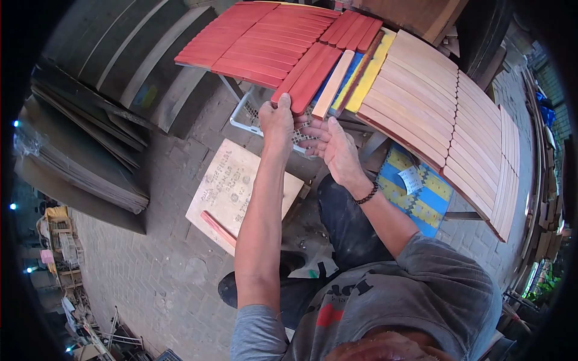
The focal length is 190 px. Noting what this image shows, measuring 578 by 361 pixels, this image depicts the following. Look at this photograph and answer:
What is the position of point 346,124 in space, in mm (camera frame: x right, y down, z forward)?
(239, -260, 800)

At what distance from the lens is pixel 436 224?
0.625 meters

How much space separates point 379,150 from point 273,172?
606 mm

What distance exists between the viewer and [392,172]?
0.669 metres

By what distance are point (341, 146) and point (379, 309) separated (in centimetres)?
27.6

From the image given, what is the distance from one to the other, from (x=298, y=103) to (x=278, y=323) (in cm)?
39.5

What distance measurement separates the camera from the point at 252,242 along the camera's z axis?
0.282 metres

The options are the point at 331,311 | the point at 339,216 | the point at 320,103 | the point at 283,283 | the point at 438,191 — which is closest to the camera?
the point at 331,311

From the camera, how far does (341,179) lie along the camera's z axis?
0.358 metres

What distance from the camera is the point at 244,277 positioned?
266 mm

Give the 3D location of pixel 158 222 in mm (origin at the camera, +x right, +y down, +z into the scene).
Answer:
(-945, 286, 1012)

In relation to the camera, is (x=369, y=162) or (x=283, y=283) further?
(x=369, y=162)

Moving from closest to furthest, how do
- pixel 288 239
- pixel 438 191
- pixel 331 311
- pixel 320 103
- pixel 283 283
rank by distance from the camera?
pixel 331 311
pixel 320 103
pixel 283 283
pixel 438 191
pixel 288 239

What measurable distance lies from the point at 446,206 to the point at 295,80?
0.798 m

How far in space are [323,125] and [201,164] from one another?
2.851 feet

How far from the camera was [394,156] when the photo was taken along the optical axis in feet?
2.193

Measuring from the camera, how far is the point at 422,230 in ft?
2.110

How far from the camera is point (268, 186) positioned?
29.9 cm

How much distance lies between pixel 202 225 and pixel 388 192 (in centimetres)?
72.2

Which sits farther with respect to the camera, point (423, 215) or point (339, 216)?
point (423, 215)

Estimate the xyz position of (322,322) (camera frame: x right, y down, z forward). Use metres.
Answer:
(0.045, 0.225, 0.229)

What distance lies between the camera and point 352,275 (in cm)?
38.9

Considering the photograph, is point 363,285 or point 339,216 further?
point 339,216
